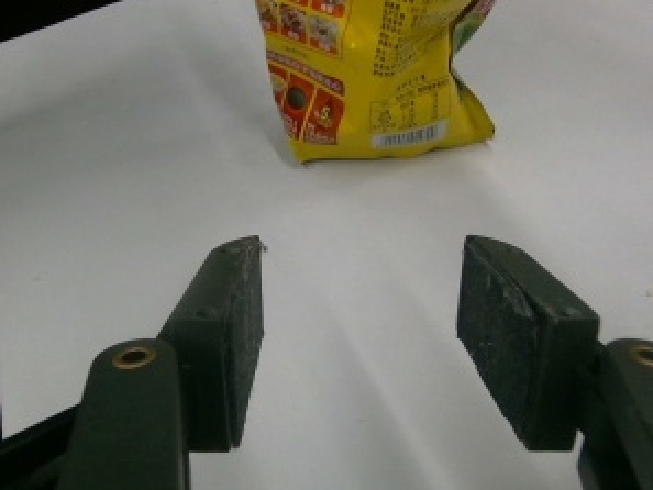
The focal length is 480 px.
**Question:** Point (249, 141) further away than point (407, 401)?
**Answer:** yes

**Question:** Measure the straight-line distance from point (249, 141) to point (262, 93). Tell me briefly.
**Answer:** About 42 mm apart.

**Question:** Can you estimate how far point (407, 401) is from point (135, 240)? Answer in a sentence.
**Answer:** That's roughly 146 mm.

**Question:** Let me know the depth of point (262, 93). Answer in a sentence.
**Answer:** It's 283 mm away.

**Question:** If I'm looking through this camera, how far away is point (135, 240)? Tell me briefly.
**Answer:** Close to 226 mm.

